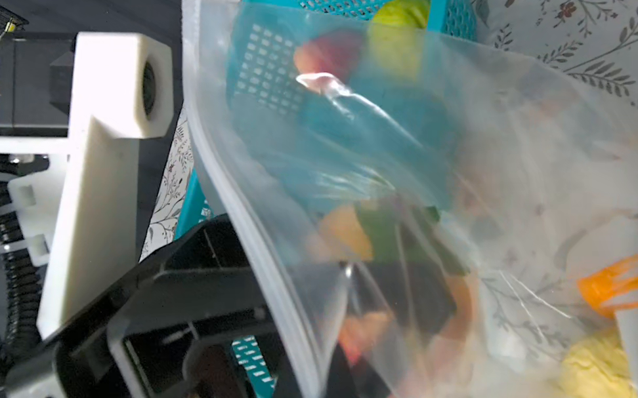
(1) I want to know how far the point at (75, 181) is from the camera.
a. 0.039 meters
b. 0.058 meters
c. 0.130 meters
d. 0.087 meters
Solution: c
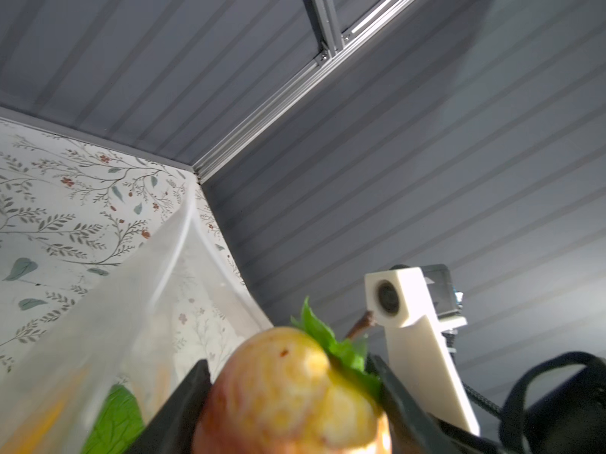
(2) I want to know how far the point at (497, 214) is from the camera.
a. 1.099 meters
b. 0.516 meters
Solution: b
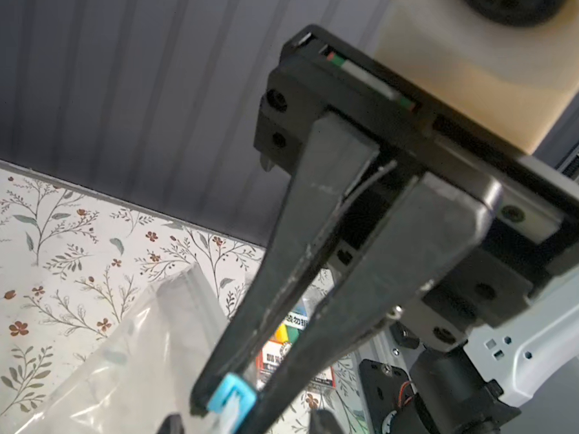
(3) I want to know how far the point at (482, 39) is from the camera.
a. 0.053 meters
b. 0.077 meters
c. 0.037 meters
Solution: b
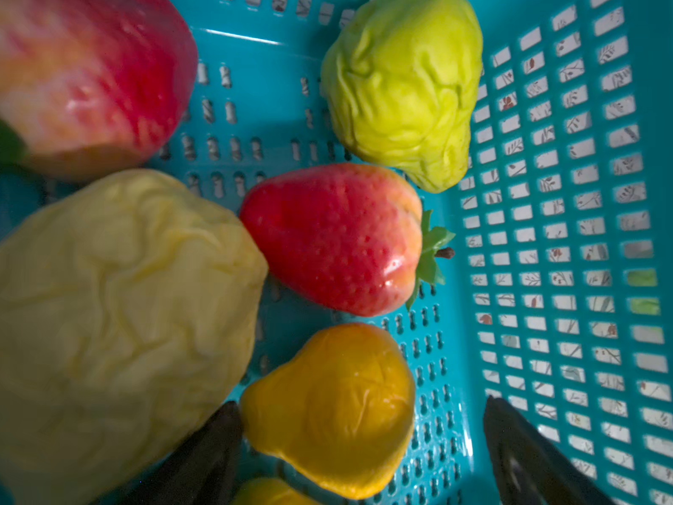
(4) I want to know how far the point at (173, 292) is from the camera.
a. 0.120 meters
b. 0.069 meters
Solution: b
